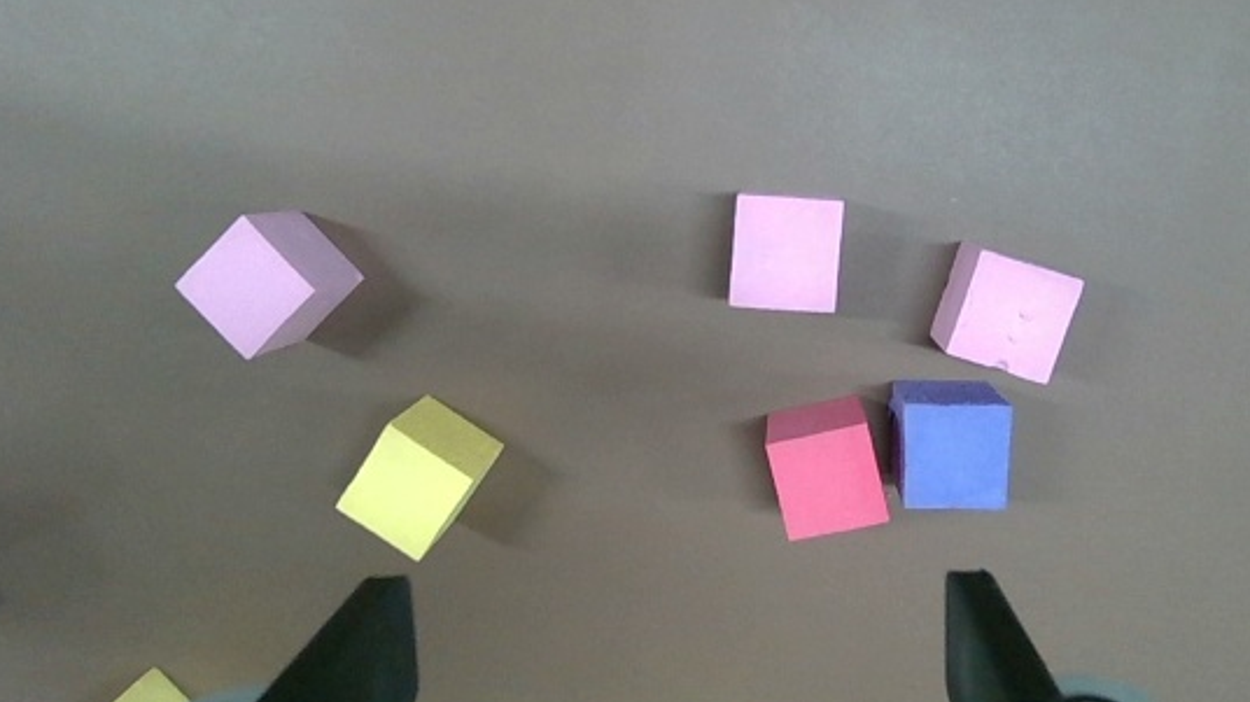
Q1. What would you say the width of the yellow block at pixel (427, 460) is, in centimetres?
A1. 6.2 centimetres.

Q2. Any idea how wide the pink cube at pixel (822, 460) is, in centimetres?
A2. 5.8 centimetres.

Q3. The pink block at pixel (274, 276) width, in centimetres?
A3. 8.0 centimetres.

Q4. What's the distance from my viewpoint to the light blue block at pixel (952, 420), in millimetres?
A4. 506 millimetres.

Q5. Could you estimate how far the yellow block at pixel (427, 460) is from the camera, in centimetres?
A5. 51.9 centimetres.

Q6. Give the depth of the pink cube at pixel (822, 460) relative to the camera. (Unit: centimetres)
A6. 51.1 centimetres.

